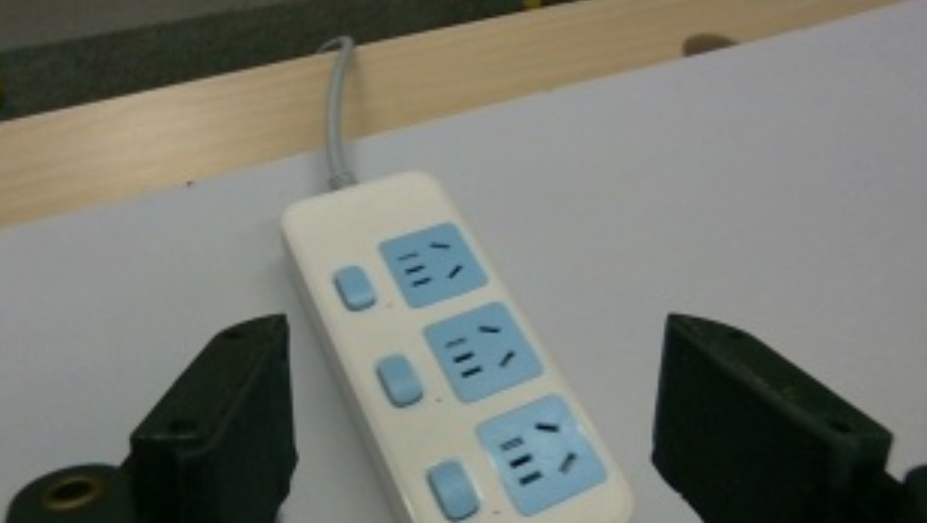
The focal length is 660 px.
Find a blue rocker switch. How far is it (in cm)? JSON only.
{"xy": [448, 476], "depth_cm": 21.0}
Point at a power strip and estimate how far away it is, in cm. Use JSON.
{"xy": [508, 494], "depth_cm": 20.9}
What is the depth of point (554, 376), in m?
0.234
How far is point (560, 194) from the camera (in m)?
0.325
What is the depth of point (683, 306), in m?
0.294
